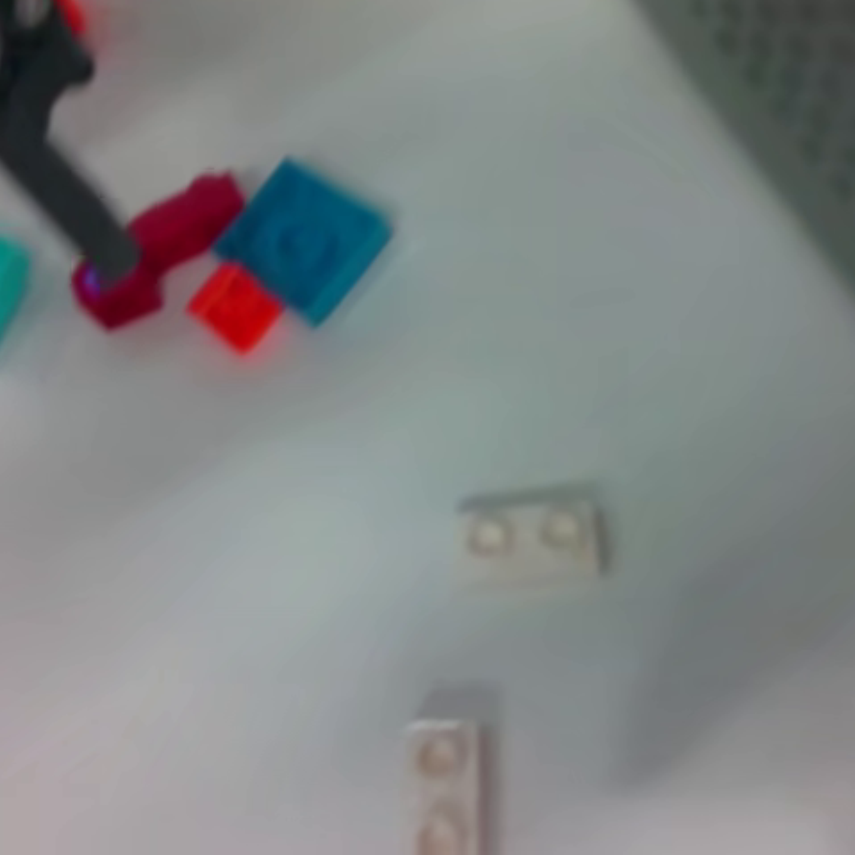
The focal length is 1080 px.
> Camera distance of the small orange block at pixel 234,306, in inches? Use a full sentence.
The z-distance from the camera to the small orange block at pixel 234,306 is 10.3 inches.
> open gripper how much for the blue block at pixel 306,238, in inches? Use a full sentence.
The breadth of the blue block at pixel 306,238 is about 1.3 inches.
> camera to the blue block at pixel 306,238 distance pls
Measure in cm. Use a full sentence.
From the viewpoint of this photo, the blue block at pixel 306,238 is 26.5 centimeters away.
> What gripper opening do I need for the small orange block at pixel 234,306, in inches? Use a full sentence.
To fit around the small orange block at pixel 234,306, the fingers should spread 0.7 inches.
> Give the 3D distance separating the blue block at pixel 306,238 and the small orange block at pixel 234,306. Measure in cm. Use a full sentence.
From the blue block at pixel 306,238 to the small orange block at pixel 234,306 it is 2.4 centimeters.
